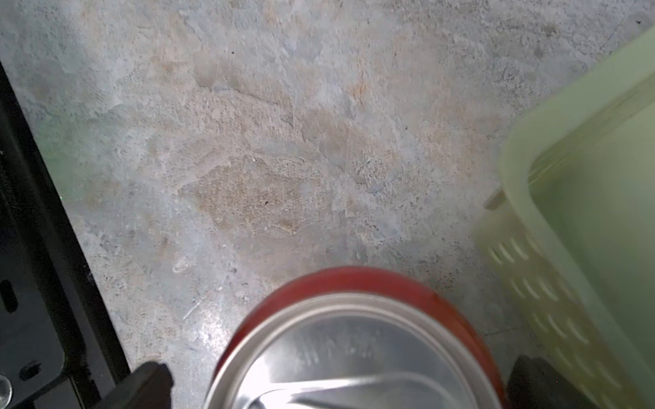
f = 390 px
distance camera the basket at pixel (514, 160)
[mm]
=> It's roughly 111 mm from the lens.
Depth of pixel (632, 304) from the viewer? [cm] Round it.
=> Somewhere near 16 cm.
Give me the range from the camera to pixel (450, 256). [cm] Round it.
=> It's 18 cm away.
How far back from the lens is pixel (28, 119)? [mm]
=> Around 220 mm.
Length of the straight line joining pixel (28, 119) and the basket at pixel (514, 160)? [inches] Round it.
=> Around 10 in, point to point.
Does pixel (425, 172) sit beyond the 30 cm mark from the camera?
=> No.
